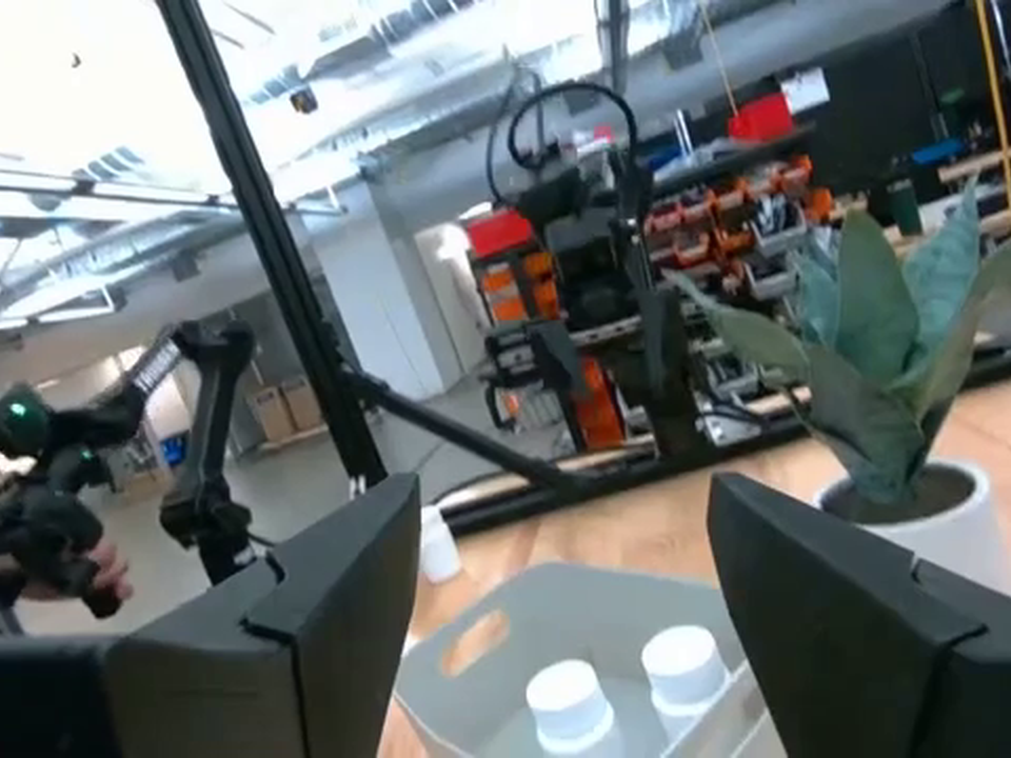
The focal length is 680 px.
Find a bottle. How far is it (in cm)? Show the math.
Position in the image: (683, 660)
Opposite edges: (652, 692), (722, 662)
Apparent span = sqrt((722 - 652)**2 + (692 - 662)**2) = 76 px
Actual span ~ 3.6 cm
Distance from the camera = focal length * actual span / apparent span = 680 * 3.6 / 76 = 32.2 cm
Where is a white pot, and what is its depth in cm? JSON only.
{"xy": [953, 537], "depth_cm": 35.5}
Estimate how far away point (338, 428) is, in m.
0.843
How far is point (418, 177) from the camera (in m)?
5.279
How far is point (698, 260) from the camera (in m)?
2.701
